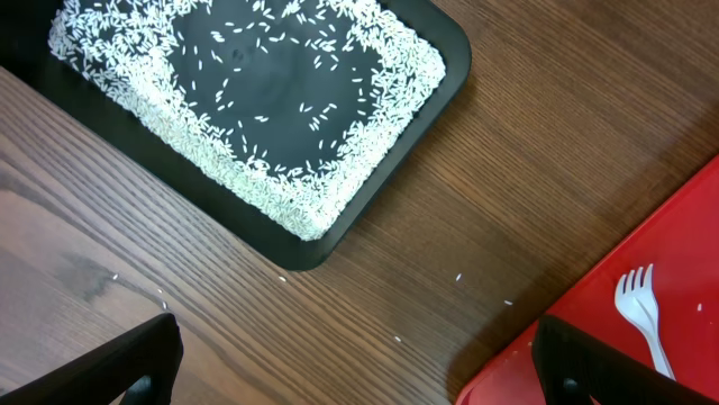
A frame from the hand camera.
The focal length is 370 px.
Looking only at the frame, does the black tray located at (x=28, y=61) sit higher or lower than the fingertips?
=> The black tray located at (x=28, y=61) is higher in the frame.
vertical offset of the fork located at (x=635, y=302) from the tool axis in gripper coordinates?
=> The gripper should go 11.0 cm down.
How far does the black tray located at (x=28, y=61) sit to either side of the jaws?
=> It's 23.1 cm left.
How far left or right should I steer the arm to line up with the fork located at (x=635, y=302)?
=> I'd say 20.4 cm right.
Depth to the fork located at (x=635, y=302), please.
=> Somewhere near 26.6 cm.
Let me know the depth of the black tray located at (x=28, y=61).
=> 25.2 cm or so.
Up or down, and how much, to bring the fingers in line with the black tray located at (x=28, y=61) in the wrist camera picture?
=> Approximately 5.0 cm up.
